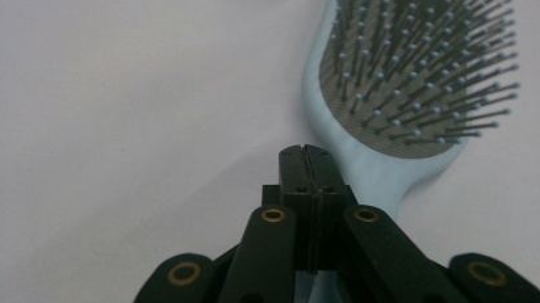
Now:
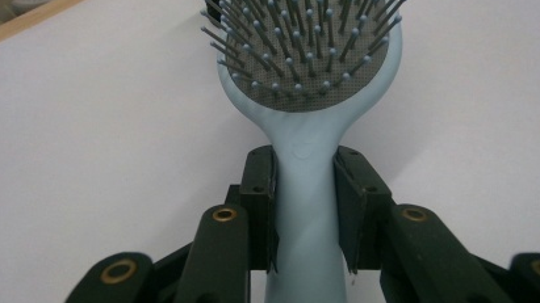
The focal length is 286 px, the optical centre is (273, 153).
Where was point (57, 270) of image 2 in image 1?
[14, 281]
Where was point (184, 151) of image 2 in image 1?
[204, 111]
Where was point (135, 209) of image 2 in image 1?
[137, 191]
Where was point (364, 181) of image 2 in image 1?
on the gripper
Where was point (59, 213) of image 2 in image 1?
[11, 191]
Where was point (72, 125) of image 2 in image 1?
[20, 55]
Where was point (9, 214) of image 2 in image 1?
out of view
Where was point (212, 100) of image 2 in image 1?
[237, 42]
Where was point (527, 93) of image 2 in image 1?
out of view
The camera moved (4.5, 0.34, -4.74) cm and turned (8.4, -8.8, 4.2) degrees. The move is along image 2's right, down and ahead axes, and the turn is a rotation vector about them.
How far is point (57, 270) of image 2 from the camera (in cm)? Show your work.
Same point in image 1: (14, 281)
Lens distortion: small
With the camera's turn undone = (14, 281) rotated by (-8.4, 8.8, -4.2) degrees = (79, 333)
Shift in y = 333 - 270 = 63 px
Pixels from centre = 333 - 153 = 180 px
Depth = (focal length × move down - pixels from centre × move ahead) / shift = (286 × 0.34 - 180 × (-4.74)) / 63 = (97.24 - (-853.2)) / 63 = 950.44 / 63 = 15.1 cm
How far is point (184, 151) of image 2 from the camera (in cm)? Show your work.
Same point in image 1: (204, 111)
Lens distortion: small
With the camera's turn undone = (204, 111) rotated by (-8.4, 8.8, -4.2) degrees = (248, 157)
Shift in x = 248 - 184 = 64 px
Pixels from centre = 248 - 273 = -25 px
Depth = (focal length × move right - pixels from centre × move ahead) / shift = (286 × 4.5 - (-25) × (-4.74)) / 64 = (1287 - 118.5) / 64 = 1168.5 / 64 = 18.3 cm
